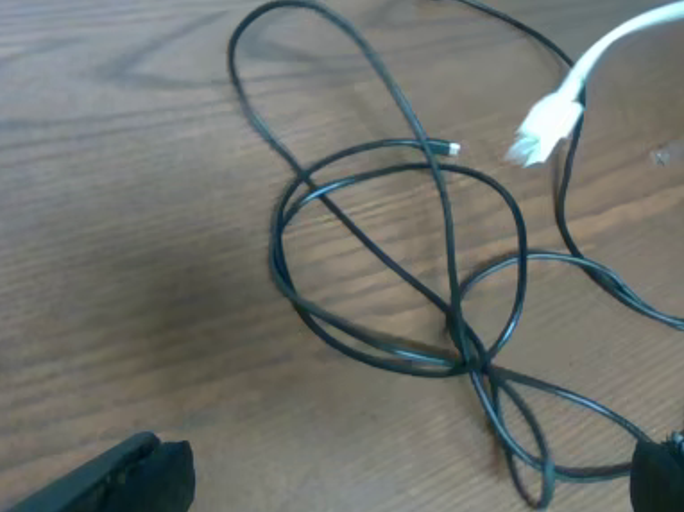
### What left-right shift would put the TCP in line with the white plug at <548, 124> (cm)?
Around 10.4 cm right.

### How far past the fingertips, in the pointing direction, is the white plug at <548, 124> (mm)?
386 mm in the pointing direction.

